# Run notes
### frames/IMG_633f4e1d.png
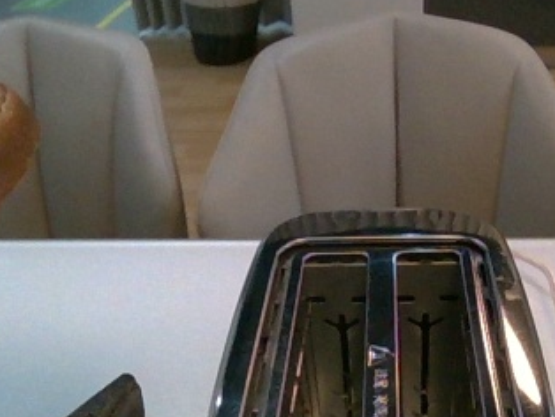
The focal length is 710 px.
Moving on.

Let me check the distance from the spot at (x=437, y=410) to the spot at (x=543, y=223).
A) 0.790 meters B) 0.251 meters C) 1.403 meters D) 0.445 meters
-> D)
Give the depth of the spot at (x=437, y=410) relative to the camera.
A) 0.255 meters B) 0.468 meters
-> B)
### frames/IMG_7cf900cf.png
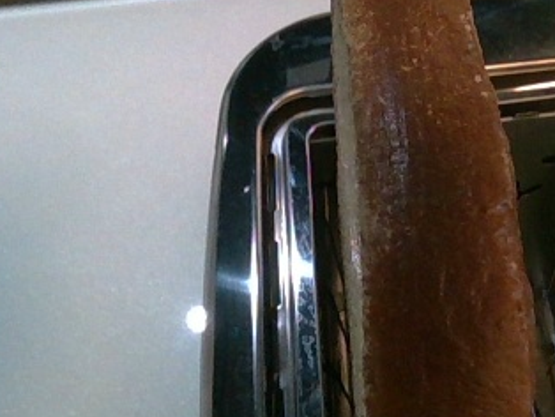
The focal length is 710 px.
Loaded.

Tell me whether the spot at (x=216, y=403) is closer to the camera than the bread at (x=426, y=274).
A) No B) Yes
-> A)
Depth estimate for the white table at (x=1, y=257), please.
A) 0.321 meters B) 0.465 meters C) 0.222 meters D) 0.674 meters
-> B)
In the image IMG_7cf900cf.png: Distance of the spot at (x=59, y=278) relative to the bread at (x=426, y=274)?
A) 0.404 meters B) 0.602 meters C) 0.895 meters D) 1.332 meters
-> A)
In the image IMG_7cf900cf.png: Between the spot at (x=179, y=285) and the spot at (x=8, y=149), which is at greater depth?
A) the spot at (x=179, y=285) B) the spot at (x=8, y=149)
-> B)
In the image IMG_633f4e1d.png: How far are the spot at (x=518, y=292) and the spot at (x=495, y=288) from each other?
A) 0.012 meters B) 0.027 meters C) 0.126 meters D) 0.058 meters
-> A)
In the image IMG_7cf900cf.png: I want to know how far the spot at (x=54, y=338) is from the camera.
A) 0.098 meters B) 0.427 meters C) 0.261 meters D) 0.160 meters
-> B)
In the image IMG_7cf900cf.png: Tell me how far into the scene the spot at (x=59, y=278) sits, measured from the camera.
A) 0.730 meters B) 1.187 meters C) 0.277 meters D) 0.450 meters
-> D)
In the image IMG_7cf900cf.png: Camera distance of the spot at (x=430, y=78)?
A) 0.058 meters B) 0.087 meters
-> B)
